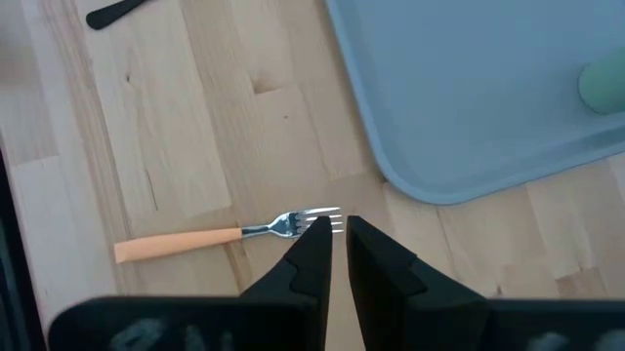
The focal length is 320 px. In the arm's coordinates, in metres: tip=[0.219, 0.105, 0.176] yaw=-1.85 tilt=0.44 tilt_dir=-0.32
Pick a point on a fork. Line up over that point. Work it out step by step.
Fork: pixel (291, 223)
Where the gripper would land: (320, 212)
Offset right in the picture ≈ -0.026 m
Offset up in the picture ≈ -0.010 m
Picture right, in the arm's axes = (cos(yaw), sin(yaw)) = (cos(-1.85), sin(-1.85)) = (-0.276, -0.961)
Picture up, in the arm's axes = (-sin(yaw), cos(yaw)) = (0.961, -0.276)
Move = offset right * picture right + offset up * picture up = -0.026 * (-0.276, -0.961) + (-0.010) * (0.961, -0.276) = (-0.002, 0.028) m
Goal = tip + move = (0.219, 0.105) + (-0.002, 0.028) = (0.217, 0.133) m
Length of the move = sqrt((-0.002)^2 + 0.028^2) = 0.028 m
Lined up before moving (within 0.02 m)? 0.028 >= 0.02, so no
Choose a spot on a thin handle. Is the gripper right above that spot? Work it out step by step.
Thin handle: pixel (161, 245)
Where the gripper would land: (320, 212)
Offset right in the picture ≈ -0.141 m
Offset up in the picture ≈ -0.028 m
Picture right, in the arm's axes = (cos(yaw), sin(yaw)) = (cos(-1.85), sin(-1.85)) = (-0.276, -0.961)
Picture up, in the arm's axes = (-sin(yaw), cos(yaw)) = (0.961, -0.276)
Move = offset right * picture right + offset up * picture up = -0.141 * (-0.276, -0.961) + (-0.028) * (0.961, -0.276) = (0.012, 0.143) m
Goal = tip + move = (0.219, 0.105) + (0.012, 0.143) = (0.231, 0.248) m
Length of the move = sqrt(0.012^2 + 0.143^2) = 0.144 m
Lined up (within 0.02 m)? 0.144 >= 0.02, so no
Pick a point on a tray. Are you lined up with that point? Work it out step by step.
Tray: pixel (465, 66)
Where the gripper would land: (320, 212)
Offset right in the picture ≈ 0.149 m
Offset up in the picture ≈ 0.148 m
Picture right, in the arm's axes = (cos(yaw), sin(yaw)) = (cos(-1.85), sin(-1.85)) = (-0.276, -0.961)
Picture up, in the arm's axes = (-sin(yaw), cos(yaw)) = (0.961, -0.276)
Move = offset right * picture right + offset up * picture up = 0.149 * (-0.276, -0.961) + 0.148 * (0.961, -0.276) = (0.101, -0.184) m
Goal = tip + move = (0.219, 0.105) + (0.101, -0.184) = (0.320, -0.079) m
Length of the move = sqrt(0.101^2 + (-0.184)^2) = 0.210 m
Lined up (within 0.02 m)? 0.210 >= 0.02, so no
